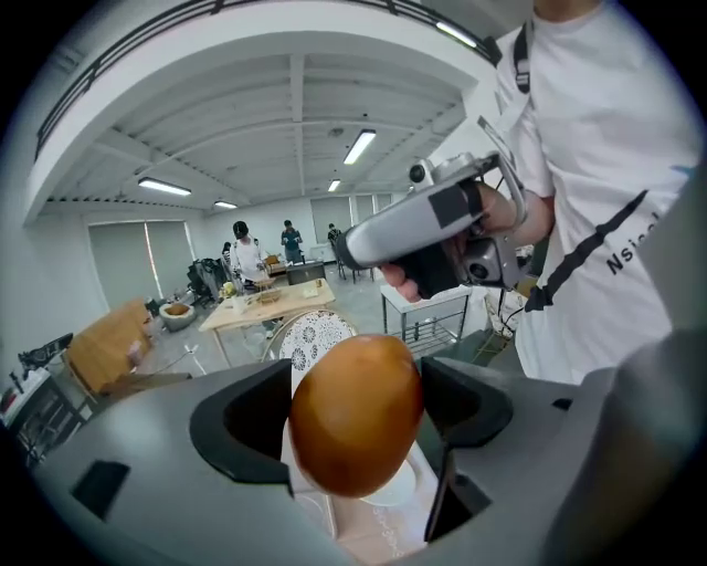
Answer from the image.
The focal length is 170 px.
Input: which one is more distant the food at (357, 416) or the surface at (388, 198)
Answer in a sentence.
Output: I'd go with the surface at (388, 198).
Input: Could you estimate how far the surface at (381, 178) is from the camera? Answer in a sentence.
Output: I'd say 4.5 meters.
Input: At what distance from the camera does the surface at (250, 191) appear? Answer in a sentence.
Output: The depth is 3.8 meters.
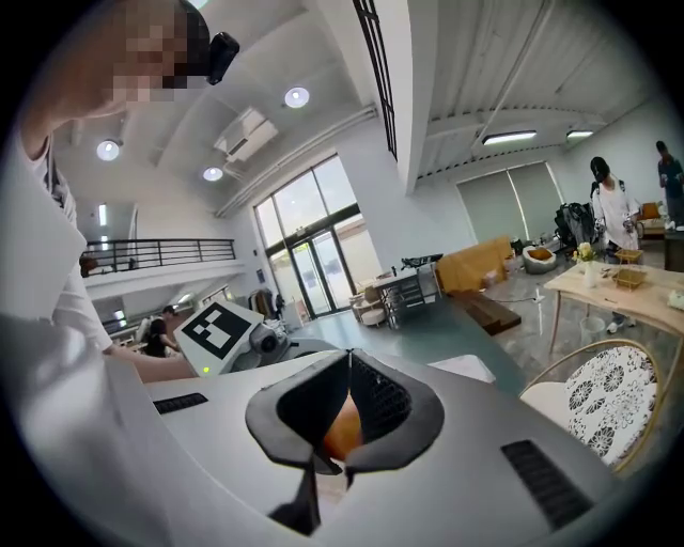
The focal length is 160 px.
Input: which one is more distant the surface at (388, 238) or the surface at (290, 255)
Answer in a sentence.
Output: I'd go with the surface at (290, 255).
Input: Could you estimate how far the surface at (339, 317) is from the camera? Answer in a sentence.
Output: I'd say 4.1 meters.
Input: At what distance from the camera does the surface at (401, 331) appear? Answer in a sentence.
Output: The depth is 2.2 meters.
